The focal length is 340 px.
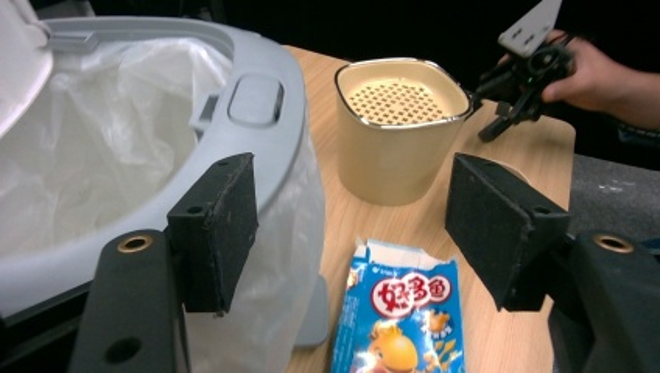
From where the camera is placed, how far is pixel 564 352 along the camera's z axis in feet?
0.19

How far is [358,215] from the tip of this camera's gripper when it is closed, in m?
0.32

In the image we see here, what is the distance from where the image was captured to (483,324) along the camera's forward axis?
0.33 m

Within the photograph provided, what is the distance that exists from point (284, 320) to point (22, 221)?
0.19m

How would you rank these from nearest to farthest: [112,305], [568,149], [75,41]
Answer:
[112,305]
[75,41]
[568,149]

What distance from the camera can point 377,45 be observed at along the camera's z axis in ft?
3.52

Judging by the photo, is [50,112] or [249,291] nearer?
[249,291]

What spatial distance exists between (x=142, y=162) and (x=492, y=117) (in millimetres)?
541

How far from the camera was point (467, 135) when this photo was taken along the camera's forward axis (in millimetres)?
539

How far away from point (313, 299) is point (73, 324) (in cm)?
26.8

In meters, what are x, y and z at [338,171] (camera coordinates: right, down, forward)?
(0.011, -0.020, 0.458)

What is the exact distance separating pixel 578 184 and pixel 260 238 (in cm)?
164.4

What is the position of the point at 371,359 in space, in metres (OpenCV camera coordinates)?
(0.035, 0.147, 0.285)

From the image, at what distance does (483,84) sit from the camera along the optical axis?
0.49 meters

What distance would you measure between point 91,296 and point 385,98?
401 millimetres

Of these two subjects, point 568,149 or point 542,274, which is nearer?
point 542,274

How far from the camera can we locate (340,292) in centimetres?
35.2

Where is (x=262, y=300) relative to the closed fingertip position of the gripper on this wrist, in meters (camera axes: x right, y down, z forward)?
(-0.036, 0.041, 0.016)

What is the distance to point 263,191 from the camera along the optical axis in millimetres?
118

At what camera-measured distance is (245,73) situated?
0.529ft

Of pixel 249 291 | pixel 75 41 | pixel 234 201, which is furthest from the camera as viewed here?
pixel 75 41

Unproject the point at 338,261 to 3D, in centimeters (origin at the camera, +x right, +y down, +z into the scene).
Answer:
(0.9, 8.4, 37.7)

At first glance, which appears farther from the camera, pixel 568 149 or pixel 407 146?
pixel 568 149

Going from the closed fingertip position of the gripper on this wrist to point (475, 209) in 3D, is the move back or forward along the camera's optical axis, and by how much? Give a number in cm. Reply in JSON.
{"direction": "back", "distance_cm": 3.3}

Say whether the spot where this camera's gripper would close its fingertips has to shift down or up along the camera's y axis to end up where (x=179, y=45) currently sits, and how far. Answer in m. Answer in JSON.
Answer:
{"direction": "up", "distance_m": 0.091}

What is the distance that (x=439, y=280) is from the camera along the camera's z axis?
32.4 centimetres

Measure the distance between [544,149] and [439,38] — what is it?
21.83 inches
